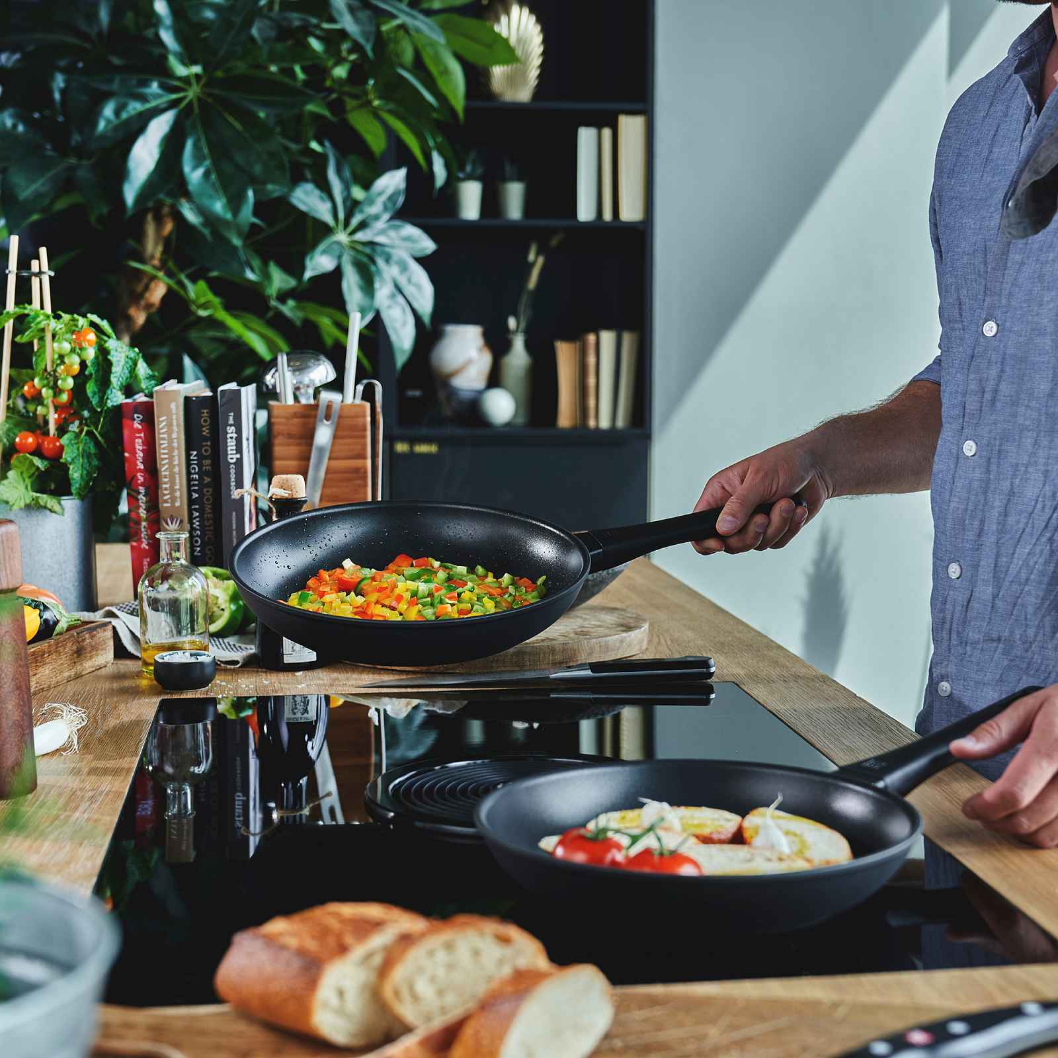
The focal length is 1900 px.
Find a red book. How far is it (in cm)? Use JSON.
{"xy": [141, 483], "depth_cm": 214.5}
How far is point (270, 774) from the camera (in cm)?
159.7
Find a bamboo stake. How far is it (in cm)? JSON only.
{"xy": [47, 327], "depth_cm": 212.5}
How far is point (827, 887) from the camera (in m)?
1.245
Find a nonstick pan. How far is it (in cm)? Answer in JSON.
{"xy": [738, 793], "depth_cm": 141.9}
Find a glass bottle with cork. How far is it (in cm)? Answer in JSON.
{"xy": [172, 603], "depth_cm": 188.1}
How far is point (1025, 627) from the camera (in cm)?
172.5
